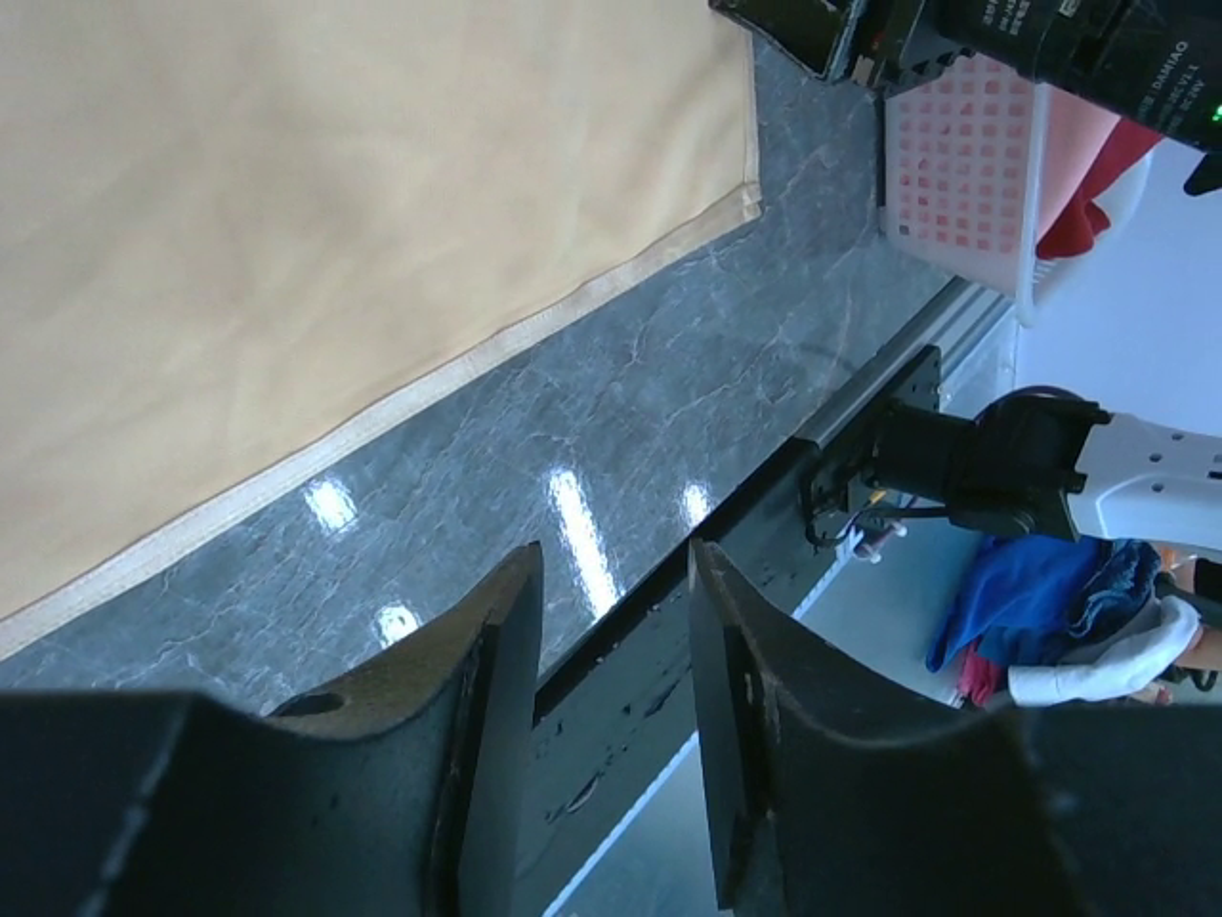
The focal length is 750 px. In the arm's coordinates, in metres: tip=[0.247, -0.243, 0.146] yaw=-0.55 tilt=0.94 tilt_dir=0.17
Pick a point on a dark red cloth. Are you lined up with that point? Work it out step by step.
Dark red cloth: at (1072, 237)
Going straight down, the gripper lands at: (311, 426)
Offset right in the picture ≈ 0.365 m
Offset up in the picture ≈ 0.053 m
Picture right, in the arm's axes = (cos(yaw), sin(yaw)) = (cos(-0.55), sin(-0.55)) = (0.853, -0.523)
Picture up, in the arm's axes = (-sin(yaw), cos(yaw)) = (0.523, 0.853)
Move = offset right · picture right + offset up · picture up = 0.365 · (0.853, -0.523) + 0.053 · (0.523, 0.853) = (0.339, -0.146) m
Target = tip + move = (0.247, -0.243) + (0.339, -0.146) = (0.586, -0.389) m
Length of the move = √(0.339² + (-0.146)²) = 0.369 m
Lined up (within 0.02 m)? 0.369 ≥ 0.02, so no
